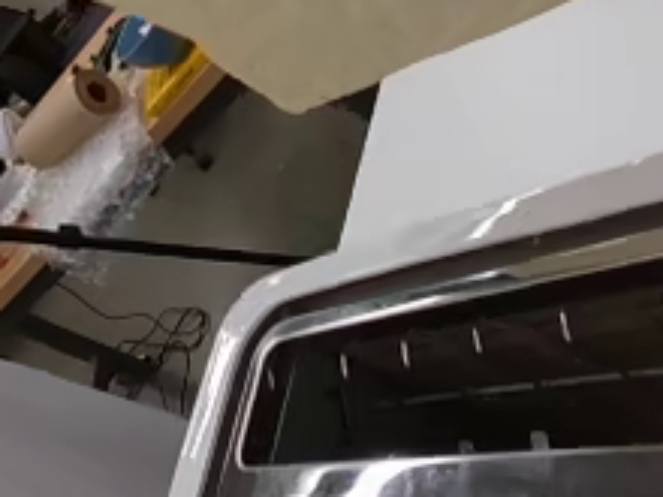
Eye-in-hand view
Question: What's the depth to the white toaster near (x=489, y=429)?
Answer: 26.6 cm

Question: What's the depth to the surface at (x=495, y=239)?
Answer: 21.2 cm

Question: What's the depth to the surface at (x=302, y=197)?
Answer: 247.3 cm

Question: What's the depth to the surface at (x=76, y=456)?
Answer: 126.5 cm

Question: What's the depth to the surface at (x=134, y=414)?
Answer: 138.4 cm

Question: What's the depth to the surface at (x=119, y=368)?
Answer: 270.1 cm

